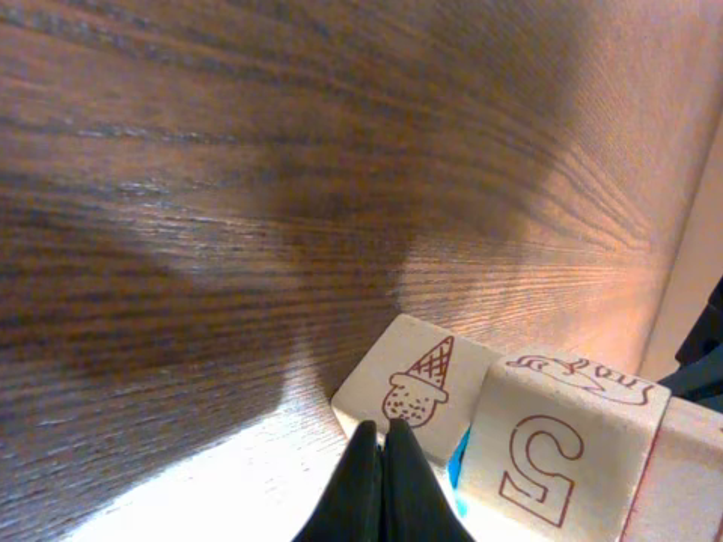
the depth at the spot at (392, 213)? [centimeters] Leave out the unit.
11.1
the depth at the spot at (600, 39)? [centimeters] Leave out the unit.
19.1
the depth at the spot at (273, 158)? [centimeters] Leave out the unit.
8.0
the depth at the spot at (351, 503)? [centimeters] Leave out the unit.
6.3
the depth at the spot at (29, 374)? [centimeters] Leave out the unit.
6.1
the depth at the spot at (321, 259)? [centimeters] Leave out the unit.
9.6
